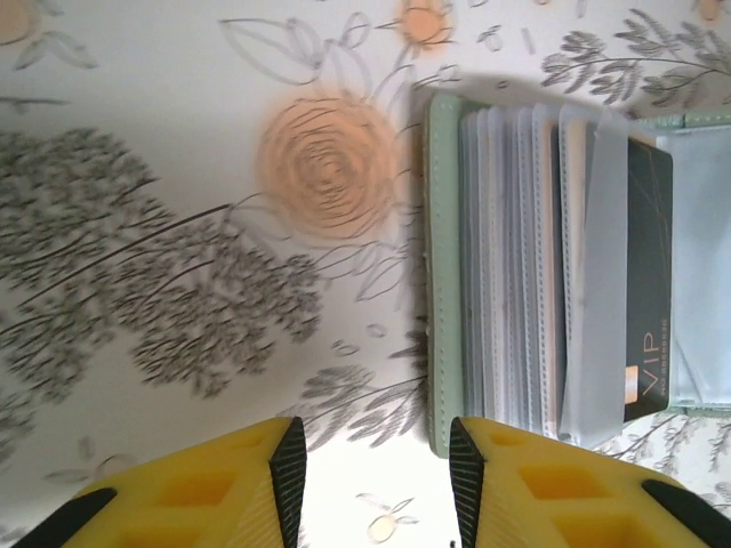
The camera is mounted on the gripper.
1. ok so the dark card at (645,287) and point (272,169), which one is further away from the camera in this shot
dark card at (645,287)
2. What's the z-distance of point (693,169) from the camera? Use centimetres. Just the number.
15.9
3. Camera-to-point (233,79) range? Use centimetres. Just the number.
11.1
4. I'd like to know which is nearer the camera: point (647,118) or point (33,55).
point (33,55)
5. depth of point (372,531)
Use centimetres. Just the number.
12.8
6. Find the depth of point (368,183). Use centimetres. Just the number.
12.6
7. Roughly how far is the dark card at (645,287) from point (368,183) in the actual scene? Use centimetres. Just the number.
9.2
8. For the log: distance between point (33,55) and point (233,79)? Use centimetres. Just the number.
4.2
